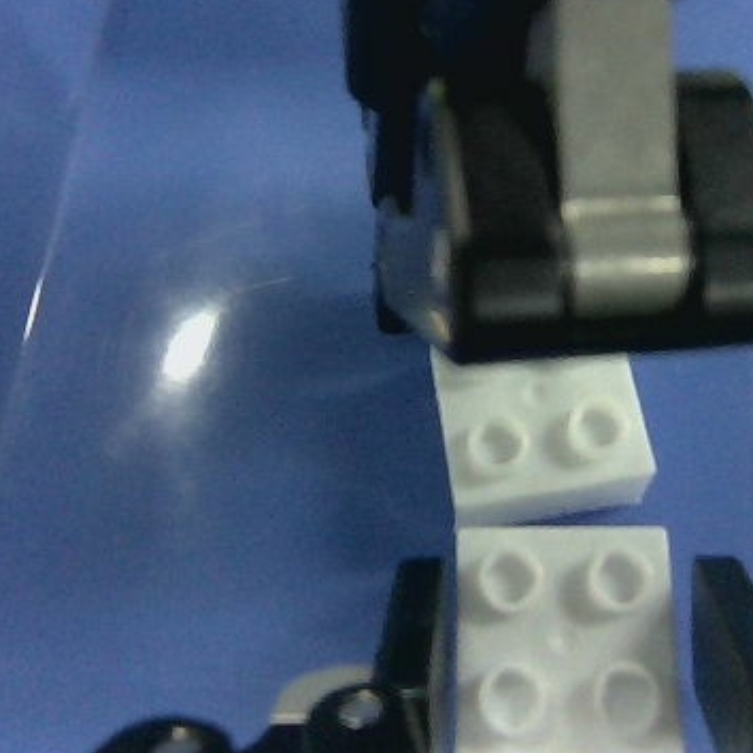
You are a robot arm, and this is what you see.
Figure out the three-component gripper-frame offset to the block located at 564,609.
Left 0.2 cm, up 1.0 cm and back 1.9 cm.
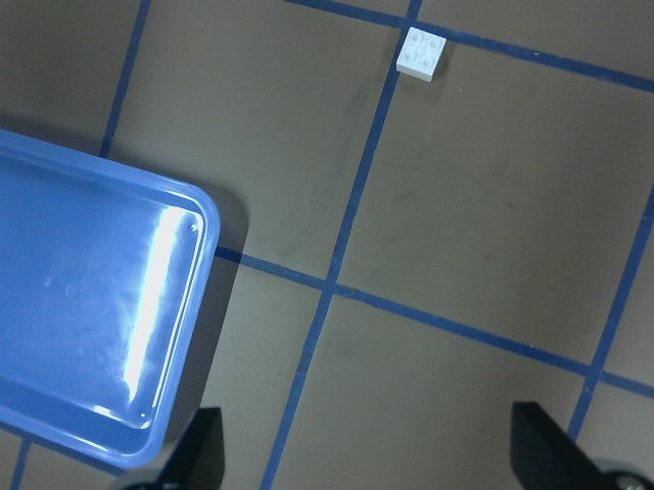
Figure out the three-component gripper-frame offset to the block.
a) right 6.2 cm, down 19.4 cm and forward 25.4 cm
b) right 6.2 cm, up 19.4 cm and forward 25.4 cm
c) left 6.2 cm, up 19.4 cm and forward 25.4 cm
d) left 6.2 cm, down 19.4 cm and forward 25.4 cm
b
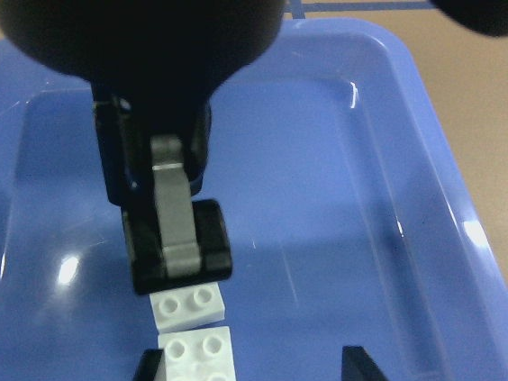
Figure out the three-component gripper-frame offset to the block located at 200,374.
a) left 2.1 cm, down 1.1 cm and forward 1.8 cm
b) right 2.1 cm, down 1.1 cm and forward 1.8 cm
a
